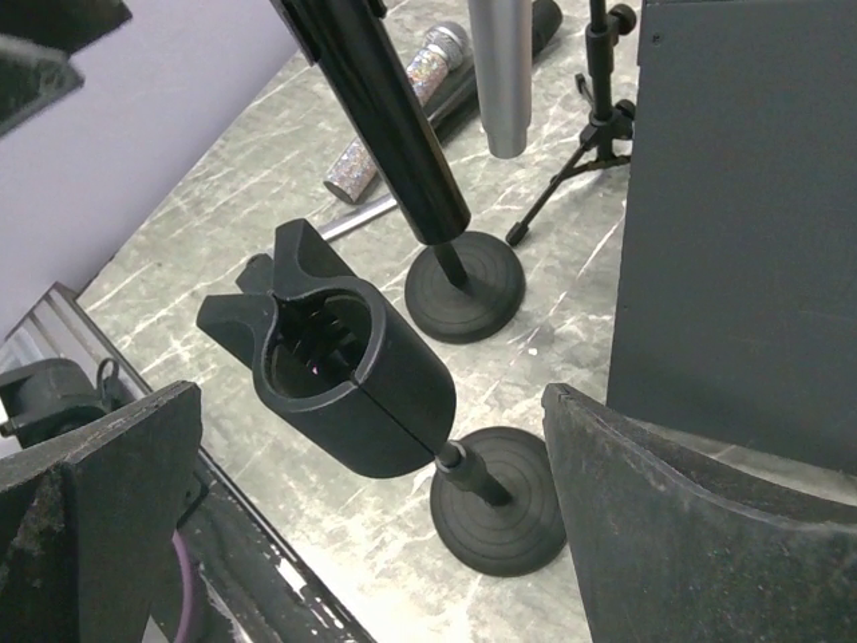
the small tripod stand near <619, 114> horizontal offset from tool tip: 19.3 cm to the right
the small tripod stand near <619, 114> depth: 47.7 cm
